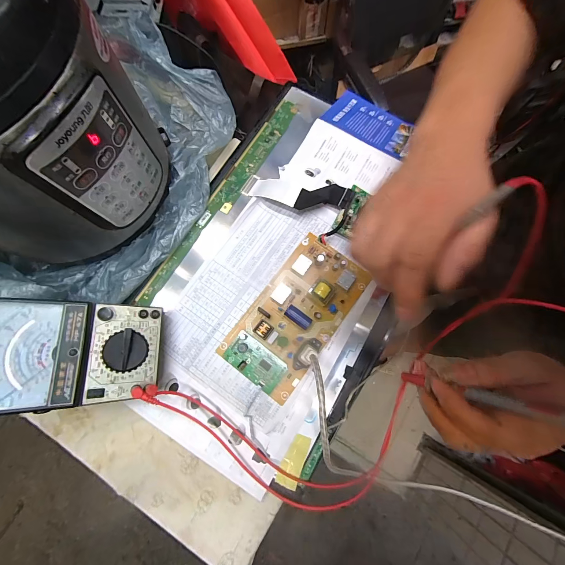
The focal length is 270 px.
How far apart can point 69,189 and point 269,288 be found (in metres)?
0.241

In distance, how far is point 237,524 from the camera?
1.051 ft

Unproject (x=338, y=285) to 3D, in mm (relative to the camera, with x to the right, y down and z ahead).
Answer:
(78, 4, 371)

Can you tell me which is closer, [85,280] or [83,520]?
[85,280]

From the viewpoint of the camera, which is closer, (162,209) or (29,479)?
(162,209)

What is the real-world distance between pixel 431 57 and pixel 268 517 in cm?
152.8

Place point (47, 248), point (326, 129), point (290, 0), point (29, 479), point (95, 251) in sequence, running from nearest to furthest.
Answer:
1. point (47, 248)
2. point (95, 251)
3. point (326, 129)
4. point (290, 0)
5. point (29, 479)

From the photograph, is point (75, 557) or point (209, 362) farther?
point (75, 557)

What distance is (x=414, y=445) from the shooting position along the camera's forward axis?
1.125 meters

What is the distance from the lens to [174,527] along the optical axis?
1.043 feet

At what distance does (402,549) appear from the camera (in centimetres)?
115.3

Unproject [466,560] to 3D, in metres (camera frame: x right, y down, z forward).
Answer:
(0.525, 0.793, 0.759)

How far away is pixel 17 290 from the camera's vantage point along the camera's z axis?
31.5cm

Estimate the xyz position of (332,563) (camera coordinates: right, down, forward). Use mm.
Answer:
(215, 1210, 1147)

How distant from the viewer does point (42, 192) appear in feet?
0.798

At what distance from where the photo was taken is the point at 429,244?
0.575 feet

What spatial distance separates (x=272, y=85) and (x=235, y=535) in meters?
0.947

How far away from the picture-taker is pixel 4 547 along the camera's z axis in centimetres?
114.9

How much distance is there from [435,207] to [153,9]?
89.3 centimetres

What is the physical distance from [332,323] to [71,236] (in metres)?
0.346

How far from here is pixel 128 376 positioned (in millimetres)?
305

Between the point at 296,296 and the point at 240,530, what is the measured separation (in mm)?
291

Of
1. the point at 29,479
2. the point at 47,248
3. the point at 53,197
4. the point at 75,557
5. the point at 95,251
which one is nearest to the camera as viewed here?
the point at 53,197
